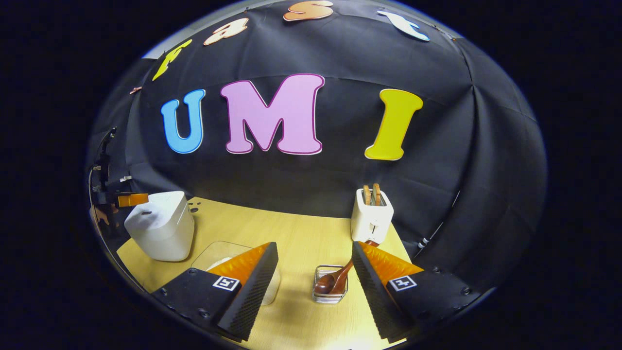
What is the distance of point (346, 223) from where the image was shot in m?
0.633

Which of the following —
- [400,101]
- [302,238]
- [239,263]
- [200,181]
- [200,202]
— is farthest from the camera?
[200,202]

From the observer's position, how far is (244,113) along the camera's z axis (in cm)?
44.1

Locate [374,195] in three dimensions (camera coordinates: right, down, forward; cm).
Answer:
(23.2, 6.9, 54.1)

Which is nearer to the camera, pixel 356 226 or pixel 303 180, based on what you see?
pixel 356 226

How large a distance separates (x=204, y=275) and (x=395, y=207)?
0.722 metres

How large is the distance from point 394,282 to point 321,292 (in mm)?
249

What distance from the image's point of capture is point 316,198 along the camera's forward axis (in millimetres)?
635

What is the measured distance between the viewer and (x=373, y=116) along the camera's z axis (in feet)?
1.457

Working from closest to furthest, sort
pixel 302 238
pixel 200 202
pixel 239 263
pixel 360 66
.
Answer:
1. pixel 239 263
2. pixel 360 66
3. pixel 302 238
4. pixel 200 202

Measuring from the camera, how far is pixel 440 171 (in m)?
0.488

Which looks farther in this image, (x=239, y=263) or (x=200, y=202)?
(x=200, y=202)

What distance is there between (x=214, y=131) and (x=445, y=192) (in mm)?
985

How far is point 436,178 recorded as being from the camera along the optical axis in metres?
0.501

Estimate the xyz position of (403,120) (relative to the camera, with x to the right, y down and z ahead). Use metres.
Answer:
(0.314, -0.228, 0.435)

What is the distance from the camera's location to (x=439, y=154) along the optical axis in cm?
47.0

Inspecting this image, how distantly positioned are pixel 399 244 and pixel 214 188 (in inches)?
33.39

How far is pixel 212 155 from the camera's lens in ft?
1.764

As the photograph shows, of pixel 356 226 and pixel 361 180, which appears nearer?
pixel 356 226

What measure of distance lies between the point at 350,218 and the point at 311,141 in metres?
0.432

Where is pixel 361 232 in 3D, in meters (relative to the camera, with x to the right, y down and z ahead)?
(0.165, 0.201, 0.471)

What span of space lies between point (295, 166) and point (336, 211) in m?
0.293

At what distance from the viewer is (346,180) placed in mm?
587
